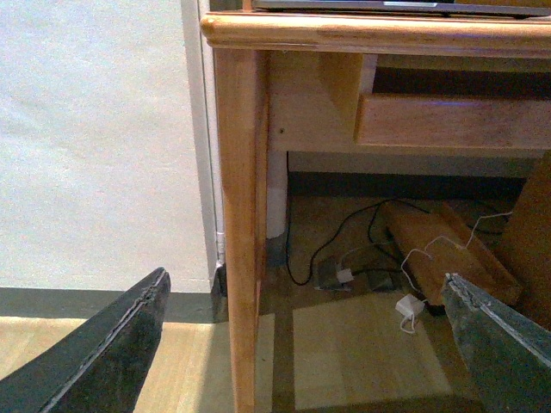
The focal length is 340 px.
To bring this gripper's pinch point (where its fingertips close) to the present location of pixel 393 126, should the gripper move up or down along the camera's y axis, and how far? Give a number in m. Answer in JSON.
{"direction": "up", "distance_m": 0.100}

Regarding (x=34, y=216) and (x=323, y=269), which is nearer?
(x=34, y=216)

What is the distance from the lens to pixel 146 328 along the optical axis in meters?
0.086

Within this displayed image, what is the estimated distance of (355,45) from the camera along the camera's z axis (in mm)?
284

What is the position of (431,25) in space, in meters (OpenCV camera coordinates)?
(0.127, -0.151, 0.276)

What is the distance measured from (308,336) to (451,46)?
76.4cm

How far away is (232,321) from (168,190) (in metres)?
0.346

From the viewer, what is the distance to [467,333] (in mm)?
90

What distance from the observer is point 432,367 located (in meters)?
0.821

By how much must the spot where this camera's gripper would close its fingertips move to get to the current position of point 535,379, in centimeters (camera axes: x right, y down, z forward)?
(4.5, 1.3, -3.1)

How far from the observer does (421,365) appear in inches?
32.45

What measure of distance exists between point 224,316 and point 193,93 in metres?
0.595

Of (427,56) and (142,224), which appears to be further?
(142,224)

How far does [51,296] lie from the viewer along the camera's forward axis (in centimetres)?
88.1

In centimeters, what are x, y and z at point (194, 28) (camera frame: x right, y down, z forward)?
(-14.1, -31.7, 59.2)

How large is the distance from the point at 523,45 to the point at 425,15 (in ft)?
0.303

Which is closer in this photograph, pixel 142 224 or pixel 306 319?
pixel 142 224

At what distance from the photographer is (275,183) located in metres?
0.976

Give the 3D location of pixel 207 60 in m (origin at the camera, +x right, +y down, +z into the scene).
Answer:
(-0.126, -0.283, 0.643)

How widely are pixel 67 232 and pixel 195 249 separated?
0.953 feet

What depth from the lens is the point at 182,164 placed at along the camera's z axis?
2.260 feet

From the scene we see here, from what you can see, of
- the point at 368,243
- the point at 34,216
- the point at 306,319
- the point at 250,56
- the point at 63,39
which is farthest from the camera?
the point at 368,243

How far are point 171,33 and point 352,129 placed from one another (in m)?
0.397

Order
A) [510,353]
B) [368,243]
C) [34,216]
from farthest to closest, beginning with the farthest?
[368,243]
[34,216]
[510,353]

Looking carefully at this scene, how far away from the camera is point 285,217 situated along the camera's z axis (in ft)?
3.506

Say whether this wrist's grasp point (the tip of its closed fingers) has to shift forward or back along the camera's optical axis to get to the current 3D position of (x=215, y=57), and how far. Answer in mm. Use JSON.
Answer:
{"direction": "forward", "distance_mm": 206}

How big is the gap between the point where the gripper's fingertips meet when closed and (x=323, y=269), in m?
1.033
